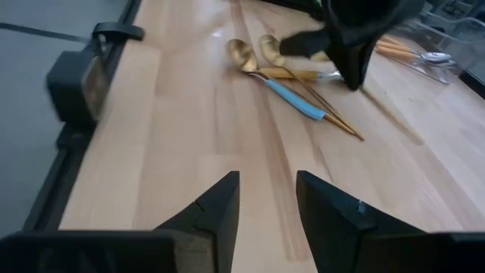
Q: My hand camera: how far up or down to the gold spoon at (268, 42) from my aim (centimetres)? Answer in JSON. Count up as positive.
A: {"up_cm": 6.1}
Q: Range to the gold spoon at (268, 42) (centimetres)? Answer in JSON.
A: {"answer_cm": 35.7}
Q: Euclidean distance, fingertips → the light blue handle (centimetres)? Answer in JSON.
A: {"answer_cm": 22.3}
